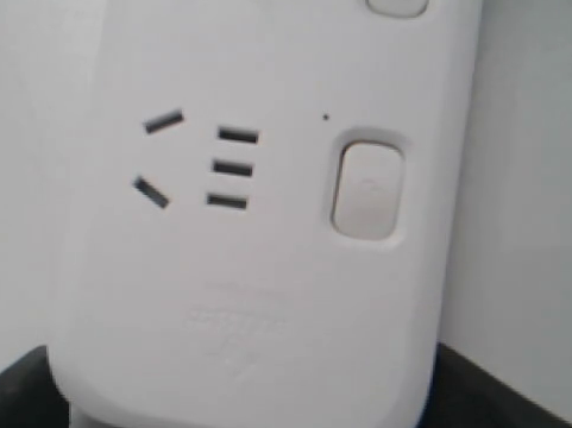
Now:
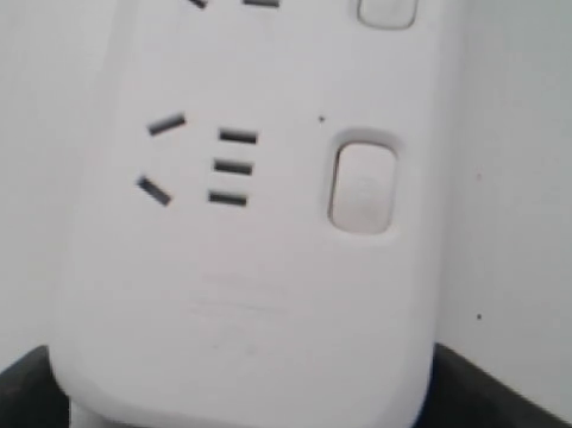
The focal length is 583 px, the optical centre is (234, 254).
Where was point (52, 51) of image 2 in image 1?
out of view
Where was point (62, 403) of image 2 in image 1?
on the gripper
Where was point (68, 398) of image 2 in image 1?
on the gripper
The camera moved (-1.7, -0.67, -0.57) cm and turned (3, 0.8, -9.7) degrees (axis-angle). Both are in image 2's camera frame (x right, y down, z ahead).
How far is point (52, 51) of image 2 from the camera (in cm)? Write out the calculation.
In image 1: out of view, so can't triangulate
Depth ≈ 15.8 cm
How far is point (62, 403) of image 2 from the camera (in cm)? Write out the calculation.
In image 1: it moves with the camera, so can't triangulate
Depth ≈ 9.1 cm
